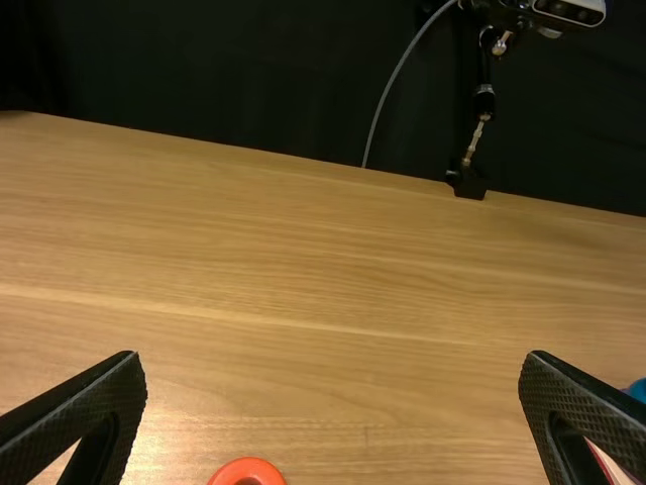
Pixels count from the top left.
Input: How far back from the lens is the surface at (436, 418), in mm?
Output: 265 millimetres or so.
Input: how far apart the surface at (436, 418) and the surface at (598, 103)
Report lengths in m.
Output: Straight line: 0.658 metres.
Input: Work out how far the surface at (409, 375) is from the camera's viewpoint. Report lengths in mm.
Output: The surface at (409, 375) sits about 293 millimetres away.
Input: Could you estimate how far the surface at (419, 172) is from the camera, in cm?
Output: About 69.1 centimetres from the camera.
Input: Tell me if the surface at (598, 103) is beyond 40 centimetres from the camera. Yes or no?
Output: yes
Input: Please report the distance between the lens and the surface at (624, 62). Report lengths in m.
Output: It's roughly 0.632 metres from the lens.
